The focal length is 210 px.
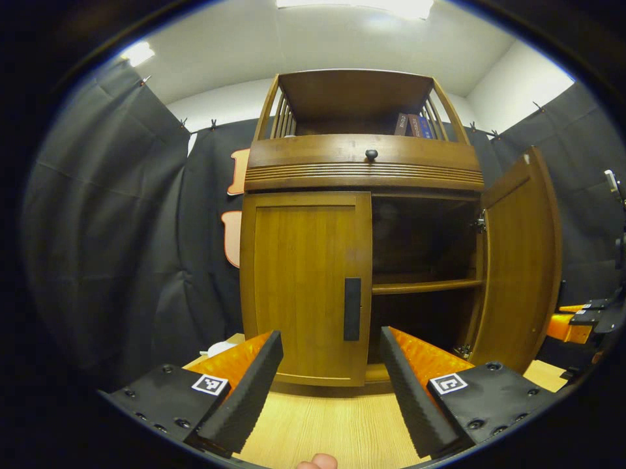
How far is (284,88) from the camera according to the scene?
0.692 metres

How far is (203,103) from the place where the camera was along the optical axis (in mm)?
1390

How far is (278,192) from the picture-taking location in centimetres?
44.3

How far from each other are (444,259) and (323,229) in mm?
471

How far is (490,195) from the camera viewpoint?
0.317m

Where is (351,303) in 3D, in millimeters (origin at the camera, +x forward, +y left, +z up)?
(370, -72, -150)

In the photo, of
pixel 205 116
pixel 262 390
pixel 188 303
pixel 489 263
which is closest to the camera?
pixel 262 390

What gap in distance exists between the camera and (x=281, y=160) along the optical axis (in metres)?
0.444

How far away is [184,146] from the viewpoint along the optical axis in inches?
46.09

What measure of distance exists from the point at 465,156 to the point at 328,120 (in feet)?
2.553

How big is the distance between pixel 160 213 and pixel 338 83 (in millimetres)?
1155

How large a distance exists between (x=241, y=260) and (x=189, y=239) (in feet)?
2.638

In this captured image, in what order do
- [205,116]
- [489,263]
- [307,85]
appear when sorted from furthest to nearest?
[205,116]
[307,85]
[489,263]

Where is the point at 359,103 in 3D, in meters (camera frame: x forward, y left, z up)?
(0.763, -0.200, 0.687)

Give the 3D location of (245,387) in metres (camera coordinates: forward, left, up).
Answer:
(0.068, 0.033, -0.080)

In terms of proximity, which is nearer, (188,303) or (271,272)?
(271,272)

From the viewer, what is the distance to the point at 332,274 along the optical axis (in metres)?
0.393

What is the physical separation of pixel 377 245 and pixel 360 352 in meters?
0.493

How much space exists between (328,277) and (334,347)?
6.82 inches

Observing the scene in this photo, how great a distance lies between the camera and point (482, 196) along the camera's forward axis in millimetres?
355

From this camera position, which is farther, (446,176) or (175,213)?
(175,213)

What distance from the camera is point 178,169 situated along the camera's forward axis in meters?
1.117

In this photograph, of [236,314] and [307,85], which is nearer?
[307,85]
